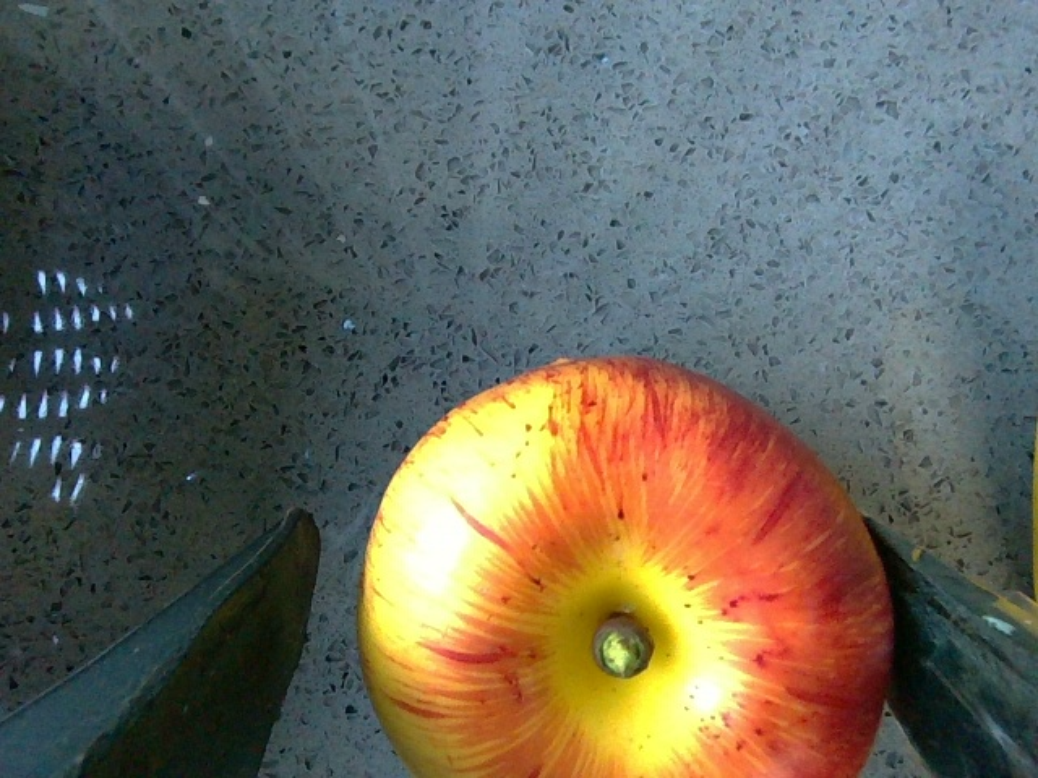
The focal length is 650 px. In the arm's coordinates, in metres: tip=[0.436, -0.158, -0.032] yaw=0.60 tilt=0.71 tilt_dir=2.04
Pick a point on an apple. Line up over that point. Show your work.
Apple: at (625, 582)
Spot straight below the gripper: (574, 532)
Offset right in the image: about 0.000 m
Offset up in the image: about -0.005 m
Image right, in the arm's axes = (cos(yaw), sin(yaw)) = (cos(0.60), sin(0.60)) = (0.825, 0.565)
Image up, in the arm's axes = (-sin(yaw), cos(yaw)) = (-0.565, 0.825)
Move = offset right * image right + offset up * image up = 0.000 * (0.825, 0.565) + (-0.005) * (-0.565, 0.825) = (0.003, -0.004) m
New position = tip + move = (0.436, -0.158) + (0.003, -0.004) = (0.439, -0.162) m
Length of the move = sqrt(0.003^2 + (-0.004)^2) = 0.005 m
Already lined up (within 0.02 m)? 0.005 < 0.02, so yes
